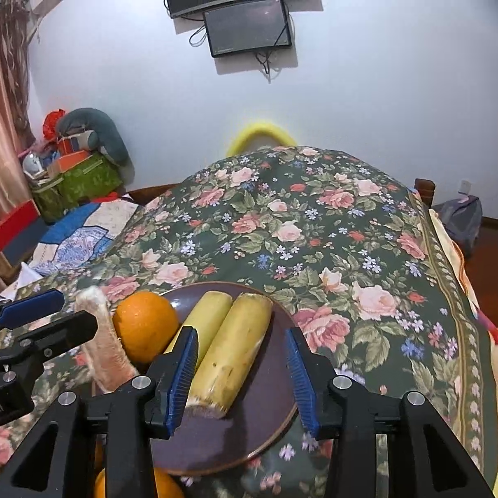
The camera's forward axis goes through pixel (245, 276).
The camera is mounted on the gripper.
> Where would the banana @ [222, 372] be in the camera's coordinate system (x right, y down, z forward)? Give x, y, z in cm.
(-1.2, 7.2, 17.4)
